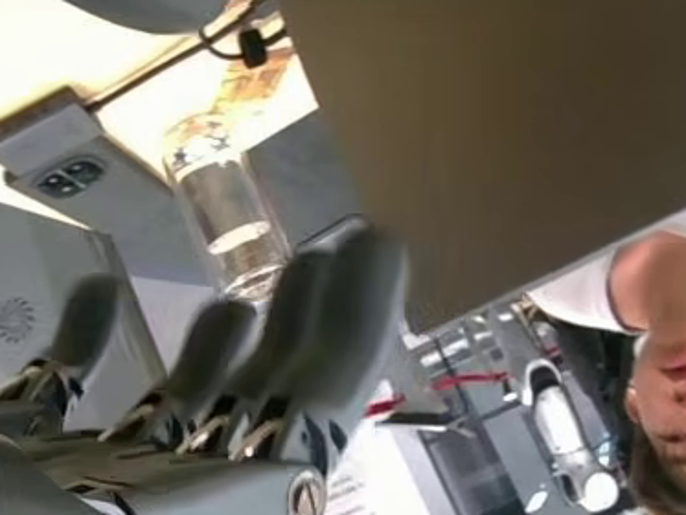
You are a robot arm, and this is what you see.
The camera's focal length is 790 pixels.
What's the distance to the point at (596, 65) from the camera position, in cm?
33.1

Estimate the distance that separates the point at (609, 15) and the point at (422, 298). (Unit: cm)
13.6

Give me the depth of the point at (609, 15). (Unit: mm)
336

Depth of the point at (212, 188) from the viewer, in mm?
598

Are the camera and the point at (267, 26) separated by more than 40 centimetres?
Yes

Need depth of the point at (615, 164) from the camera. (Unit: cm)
31.4

